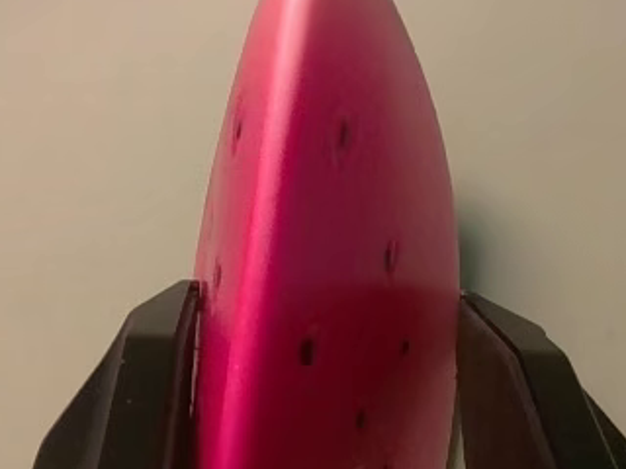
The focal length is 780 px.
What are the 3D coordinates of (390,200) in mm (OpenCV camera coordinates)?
(10, -4, 102)

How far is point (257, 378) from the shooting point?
0.084 meters

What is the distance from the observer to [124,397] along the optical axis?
0.292 ft

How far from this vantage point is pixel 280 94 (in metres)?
0.086

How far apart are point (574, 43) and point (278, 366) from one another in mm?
80

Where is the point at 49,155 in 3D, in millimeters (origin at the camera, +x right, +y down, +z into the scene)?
(-55, -17, 158)

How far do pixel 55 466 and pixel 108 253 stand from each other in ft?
0.247

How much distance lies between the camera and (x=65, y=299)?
156 millimetres

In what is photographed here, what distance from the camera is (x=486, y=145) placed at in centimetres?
13.5

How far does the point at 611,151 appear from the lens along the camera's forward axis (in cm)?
12.9

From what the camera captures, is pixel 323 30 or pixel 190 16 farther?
pixel 190 16

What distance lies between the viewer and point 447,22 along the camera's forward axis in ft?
0.450

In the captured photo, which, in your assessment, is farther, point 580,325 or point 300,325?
point 580,325

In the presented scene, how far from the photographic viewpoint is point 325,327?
93 millimetres

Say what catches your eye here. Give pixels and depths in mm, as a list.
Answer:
- melon wedge [317,274]: 91 mm

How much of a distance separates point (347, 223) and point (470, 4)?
6.1 centimetres

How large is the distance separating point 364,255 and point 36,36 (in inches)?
3.93
